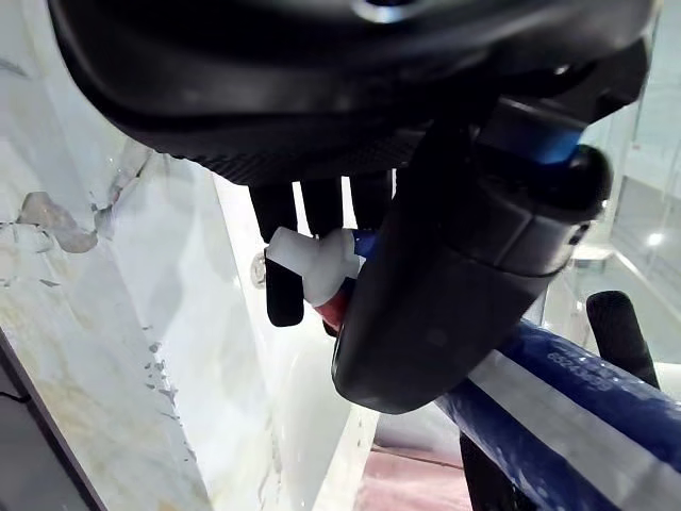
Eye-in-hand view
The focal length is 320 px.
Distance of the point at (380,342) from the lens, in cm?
Approx. 6.6 cm
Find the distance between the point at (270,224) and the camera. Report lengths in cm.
Approx. 13.7 cm
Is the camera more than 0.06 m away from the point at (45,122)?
Yes
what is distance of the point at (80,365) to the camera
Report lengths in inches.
Approx. 8.2 in
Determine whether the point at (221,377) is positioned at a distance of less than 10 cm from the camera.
No
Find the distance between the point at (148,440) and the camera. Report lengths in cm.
Approx. 21.8 cm
